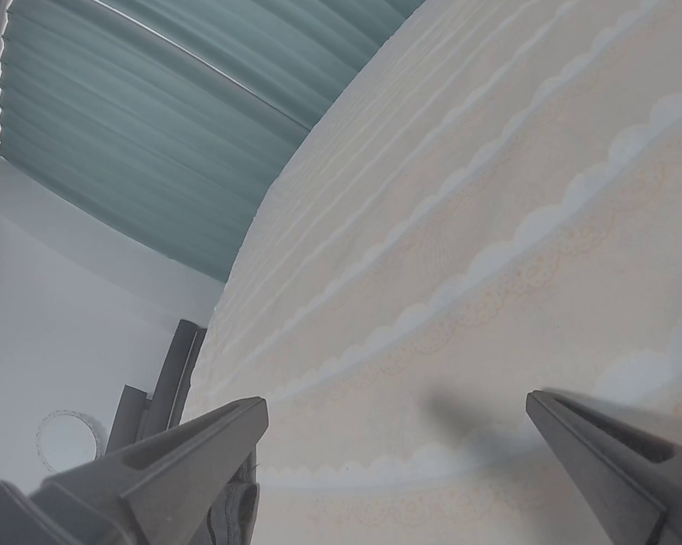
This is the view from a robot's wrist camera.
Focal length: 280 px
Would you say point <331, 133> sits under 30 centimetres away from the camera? No.
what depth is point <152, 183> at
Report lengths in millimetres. 1818 millimetres.
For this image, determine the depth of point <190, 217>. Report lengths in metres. 2.045 metres.
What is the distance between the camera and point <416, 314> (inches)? 6.1 inches.
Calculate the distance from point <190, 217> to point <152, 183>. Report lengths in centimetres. 37.2 centimetres.
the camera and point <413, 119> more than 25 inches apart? No.
